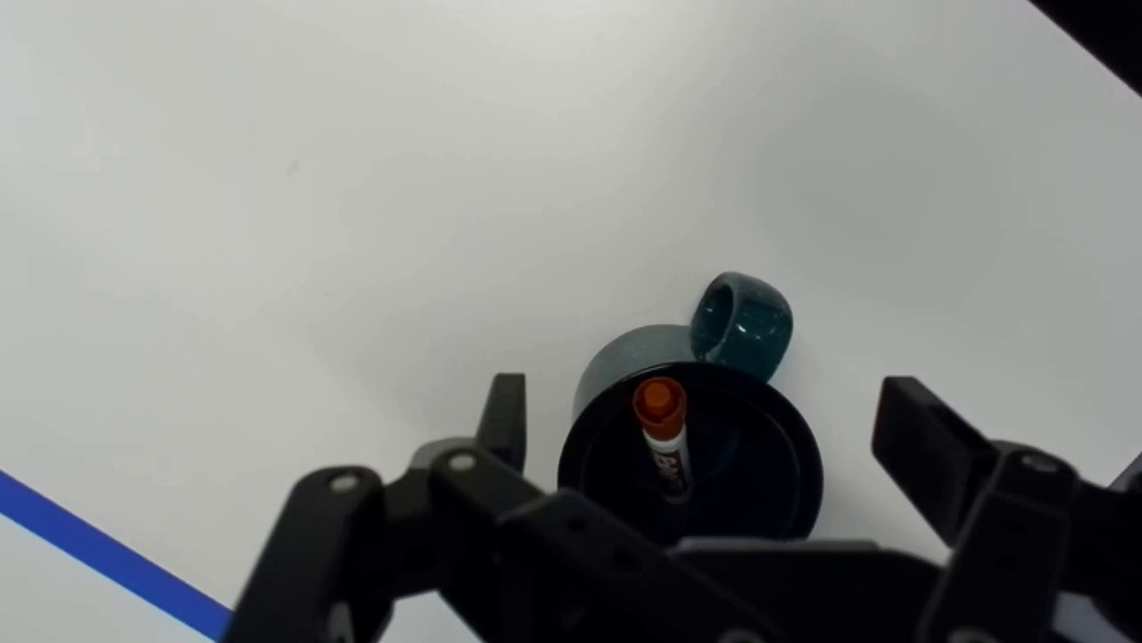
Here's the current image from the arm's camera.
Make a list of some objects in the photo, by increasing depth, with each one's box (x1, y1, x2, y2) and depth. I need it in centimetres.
orange marker: [633, 377, 693, 504]; 22.8 cm
dark teal mug: [573, 272, 793, 418]; 25.8 cm
dark teal mug: [558, 360, 823, 546]; 30.1 cm

